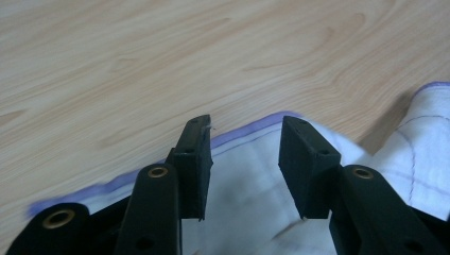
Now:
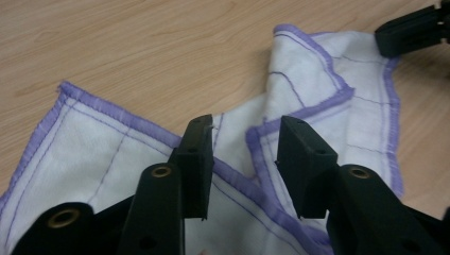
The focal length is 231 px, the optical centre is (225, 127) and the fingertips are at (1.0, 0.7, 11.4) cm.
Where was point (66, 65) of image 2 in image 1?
[151, 106]
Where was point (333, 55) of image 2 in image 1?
out of view
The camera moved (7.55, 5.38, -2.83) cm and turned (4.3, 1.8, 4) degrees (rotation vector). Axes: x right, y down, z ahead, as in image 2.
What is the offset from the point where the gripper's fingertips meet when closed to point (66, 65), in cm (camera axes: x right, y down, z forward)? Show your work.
In image 1: (151, 106)
Lens distortion: small
Corrected for the turn = (151, 106) rotated by (-4.3, -1.8, -4) degrees = (142, 129)
Shift in x = 142 − 66 = 76 px
Pixels from centre = 142 − 225 = -83 px
Depth = (focal length × move right − pixels from centre × move ahead) / shift = (231 × 7.55 − (-83) × (-2.83)) / 76 = (1744.05 − 234.89) / 76 = 1509.16 / 76 = 19.9 cm
Right of the camera ≈ -13.8 cm
Down from the camera ≈ -5.5 cm
Offset = (right, down, depth) − fingertips = (-13.8, -5.5, 19.9) − (1.0, 0.7, 11.4) = (-14.8, -6.2, 8.5) cm
Between the fingers? no
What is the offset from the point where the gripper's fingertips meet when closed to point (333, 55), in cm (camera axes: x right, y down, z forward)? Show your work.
In image 1: out of view, so can't triangulate
Estimated depth ≈ 19.7 cm
Right of the camera = (x − centre x) × depth / focal length = (333 − 225) × 19.7 / 231 = 9.2 cm
Down from the camera = (y − centre y) × depth / focal length = (55 − 127) × 19.7 / 231 = -6.1 cm
Offset = (right, down, depth) − fingertips = (9.2, -6.1, 19.7) − (1.0, 0.7, 11.4) = (8.2, -6.8, 8.3) cm
Between the fingers? no
